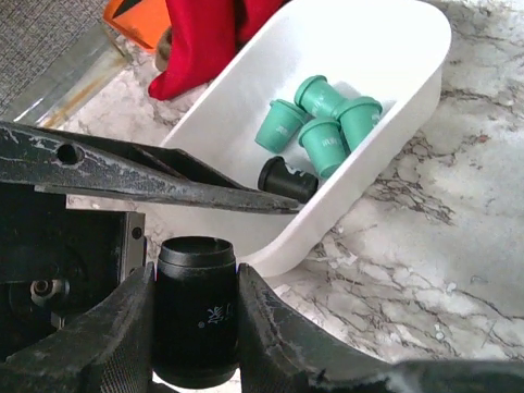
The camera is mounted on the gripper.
Input: To get the teal-green cup-shaped coffee capsule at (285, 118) over to the white basket at (379, 45), would it have to go right or left in the image?
Output: Right.
Input: To get the white basket at (379, 45) onto the teal-green cup-shaped coffee capsule, is the required image direction down or up?
Output: Down.
Input: Is the teal-green cup-shaped coffee capsule wider than 2 inches across?
Output: No.
